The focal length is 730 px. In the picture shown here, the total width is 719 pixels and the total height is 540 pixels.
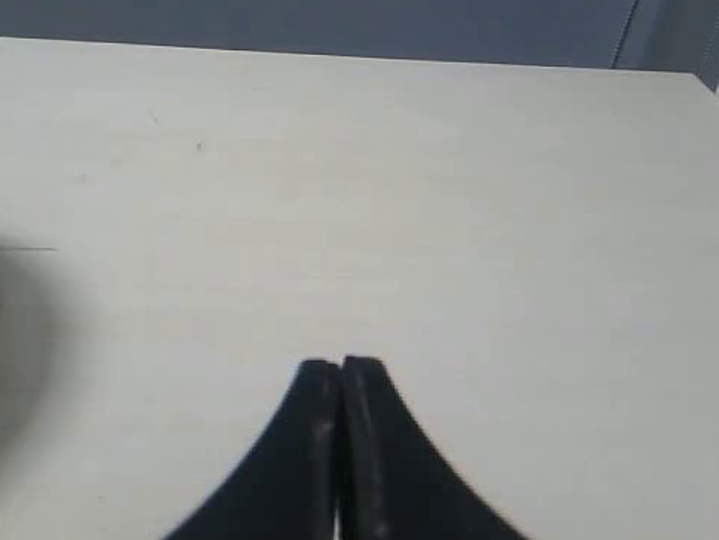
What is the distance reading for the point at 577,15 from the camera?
0.891m

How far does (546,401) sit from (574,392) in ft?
0.055

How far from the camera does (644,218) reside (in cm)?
48.5

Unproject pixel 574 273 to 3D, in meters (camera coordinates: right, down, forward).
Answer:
(0.126, 0.002, 0.435)

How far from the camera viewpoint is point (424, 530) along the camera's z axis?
2.83 inches

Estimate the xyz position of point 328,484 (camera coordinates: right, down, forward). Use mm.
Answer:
(-3, 23, 82)

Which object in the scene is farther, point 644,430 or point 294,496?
point 644,430

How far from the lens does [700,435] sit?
0.351 meters

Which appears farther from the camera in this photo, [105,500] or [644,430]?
[644,430]

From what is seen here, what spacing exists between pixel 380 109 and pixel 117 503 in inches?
14.76

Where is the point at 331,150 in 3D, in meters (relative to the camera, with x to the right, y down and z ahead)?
(-0.020, -0.086, 0.523)

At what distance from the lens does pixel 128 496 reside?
302 mm

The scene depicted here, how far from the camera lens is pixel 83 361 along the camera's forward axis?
35.3cm

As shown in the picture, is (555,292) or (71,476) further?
(555,292)

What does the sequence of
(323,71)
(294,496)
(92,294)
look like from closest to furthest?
(294,496) → (92,294) → (323,71)

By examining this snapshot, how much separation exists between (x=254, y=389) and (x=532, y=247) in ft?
0.657

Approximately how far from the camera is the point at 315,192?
48.0 centimetres

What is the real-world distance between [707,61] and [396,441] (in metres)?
0.965

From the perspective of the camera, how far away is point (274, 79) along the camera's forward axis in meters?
0.606

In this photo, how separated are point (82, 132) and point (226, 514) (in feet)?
1.612

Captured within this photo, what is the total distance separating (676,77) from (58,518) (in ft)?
2.030

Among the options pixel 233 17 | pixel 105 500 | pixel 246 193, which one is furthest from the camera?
pixel 233 17

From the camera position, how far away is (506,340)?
15.25 inches
